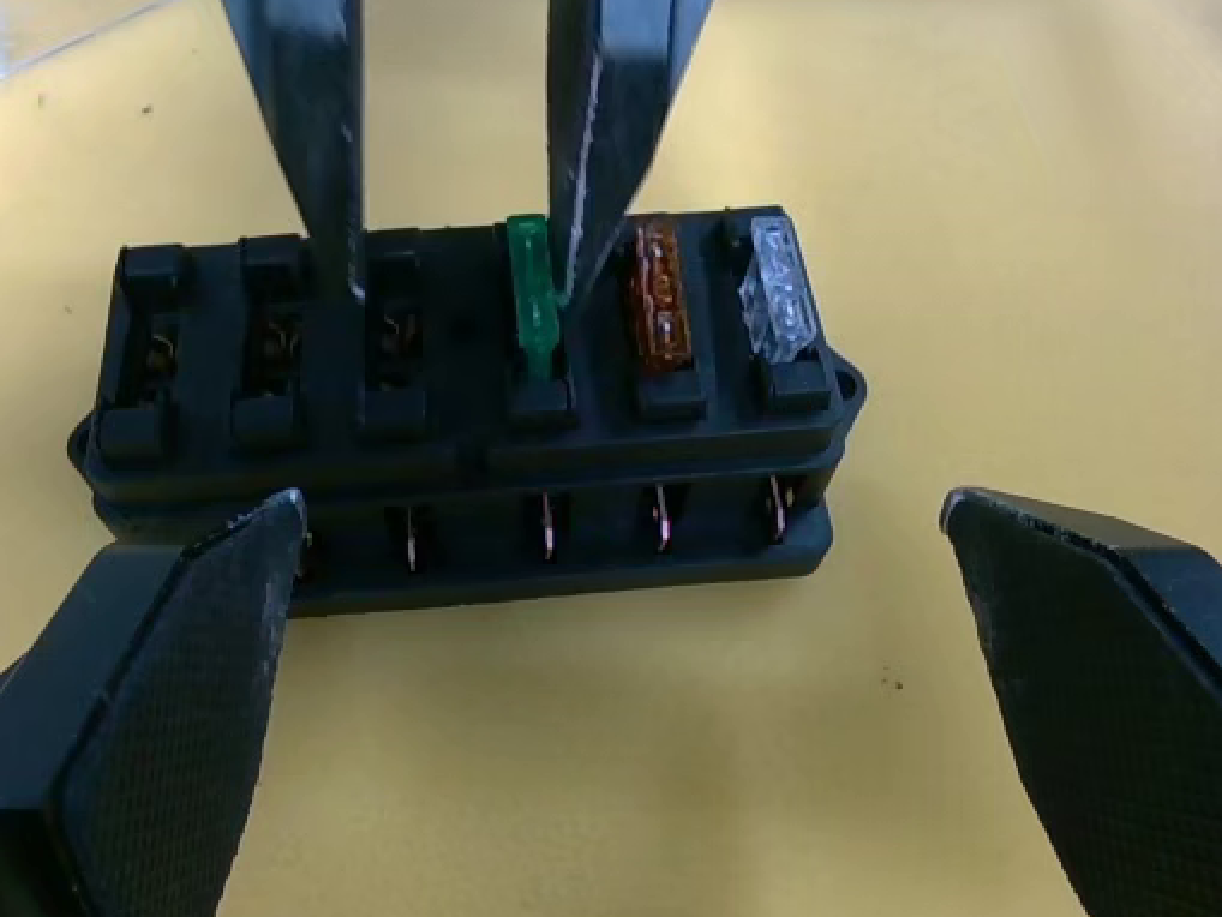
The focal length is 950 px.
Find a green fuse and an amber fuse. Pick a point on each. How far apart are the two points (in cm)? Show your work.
Green fuse: at (536, 303), depth ~ 11.3 cm
Amber fuse: at (659, 303), depth ~ 11.3 cm
Gap in the image plane ~ 1.5 cm
Depth gap = 11.3 - 11.3 = 0.0 cm
Total distance = sqrt(gap in the image plane**2 + depth gap**2) = sqrt(1.5**2 + 0.0**2) = 1.5 cm
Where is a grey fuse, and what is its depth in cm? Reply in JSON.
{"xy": [781, 303], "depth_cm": 11.4}
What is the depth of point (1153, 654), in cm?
6.7
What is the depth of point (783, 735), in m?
0.12
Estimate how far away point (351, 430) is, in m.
0.11
